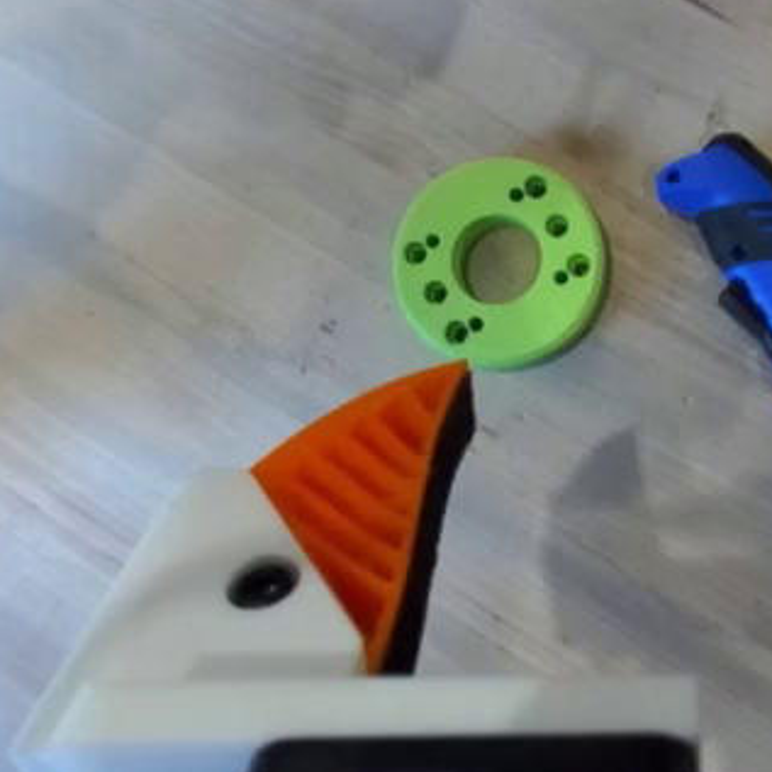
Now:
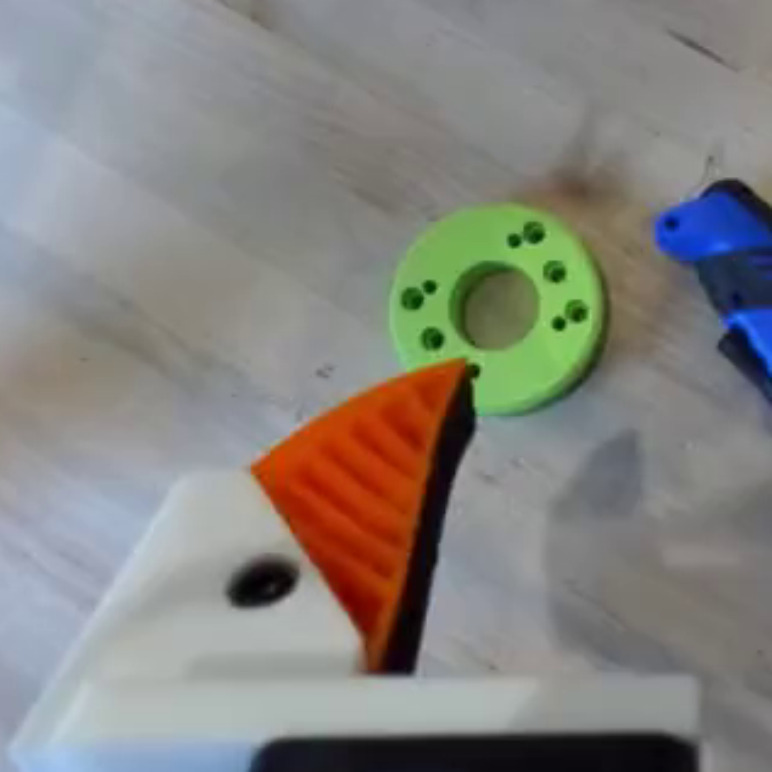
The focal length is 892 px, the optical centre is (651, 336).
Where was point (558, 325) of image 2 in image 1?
[560, 279]
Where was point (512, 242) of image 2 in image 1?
[514, 196]
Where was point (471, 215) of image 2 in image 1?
[473, 170]
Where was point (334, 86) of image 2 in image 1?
[336, 41]
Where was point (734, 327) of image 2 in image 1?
[735, 280]
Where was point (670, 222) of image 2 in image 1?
[671, 177]
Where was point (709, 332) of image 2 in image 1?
[710, 285]
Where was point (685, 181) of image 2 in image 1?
[686, 136]
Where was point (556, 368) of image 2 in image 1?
[558, 322]
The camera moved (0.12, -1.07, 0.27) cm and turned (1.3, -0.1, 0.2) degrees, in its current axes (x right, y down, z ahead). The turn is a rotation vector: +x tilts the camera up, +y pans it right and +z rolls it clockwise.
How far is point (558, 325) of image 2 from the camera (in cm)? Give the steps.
Same point in image 1: (560, 279)
Lens distortion: small
Corrected for the turn = (560, 279) rotated by (-1.3, 0.1, -0.2) degrees = (562, 300)
Disparity in y = 300 - 325 = -25 px
Pixels from centre = 300 - 336 = -36 px
Depth = (focal length * move down - pixels from centre * move ahead) / disparity = (892 * (-1.07) - (-36) * 0.27) / (-25) = (-954.44 - (-9.72)) / (-25) = -944.72 / (-25) = 37.8 cm
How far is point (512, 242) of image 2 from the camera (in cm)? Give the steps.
Same point in image 1: (514, 196)
Lens distortion: small
Corrected for the turn = (514, 196) rotated by (-1.3, 0.1, -0.2) degrees = (516, 217)
Disparity in y = 217 - 242 = -25 px
Pixels from centre = 217 - 336 = -119 px
Depth = (focal length * move down - pixels from centre * move ahead) / disparity = (892 * (-1.07) - (-119) * 0.27) / (-25) = (-954.44 - (-32.13)) / (-25) = -922.31 / (-25) = 36.9 cm
